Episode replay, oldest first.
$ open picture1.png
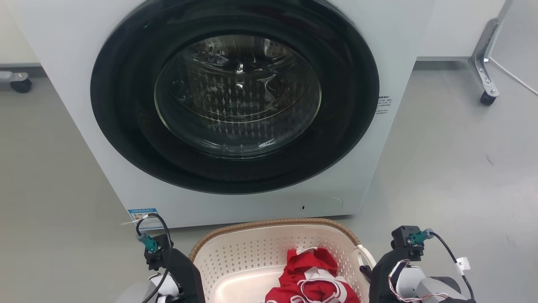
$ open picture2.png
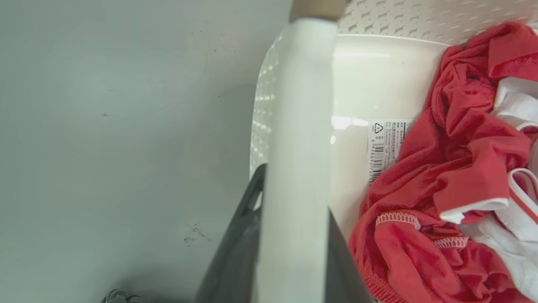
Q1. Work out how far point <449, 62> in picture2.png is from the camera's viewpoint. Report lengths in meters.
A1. Approximately 0.210 meters.

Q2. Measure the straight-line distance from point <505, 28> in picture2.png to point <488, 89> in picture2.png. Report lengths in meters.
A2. Approximately 0.040 meters.

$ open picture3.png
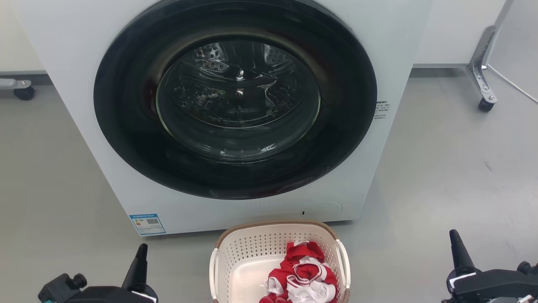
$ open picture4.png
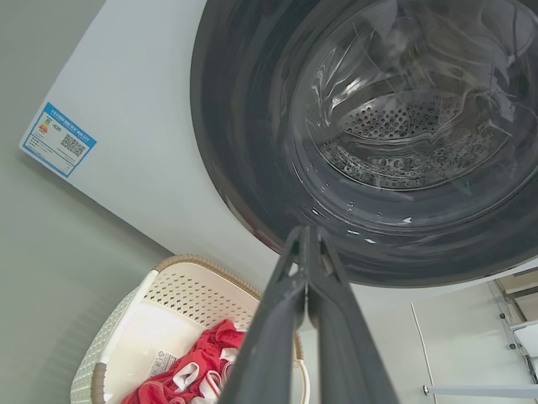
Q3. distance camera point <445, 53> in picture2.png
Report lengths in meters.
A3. Approximately 0.212 meters.

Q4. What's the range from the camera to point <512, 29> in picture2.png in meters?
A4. Approximately 0.185 meters.

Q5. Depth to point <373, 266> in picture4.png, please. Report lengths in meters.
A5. Approximately 0.463 meters.

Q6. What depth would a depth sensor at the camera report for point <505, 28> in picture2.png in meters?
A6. Approximately 0.190 meters.

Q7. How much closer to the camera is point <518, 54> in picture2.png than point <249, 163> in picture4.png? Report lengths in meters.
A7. 0.209 meters.

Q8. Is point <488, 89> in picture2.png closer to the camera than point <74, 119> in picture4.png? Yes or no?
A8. Yes.

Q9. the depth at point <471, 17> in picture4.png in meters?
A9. Approximately 0.277 meters.

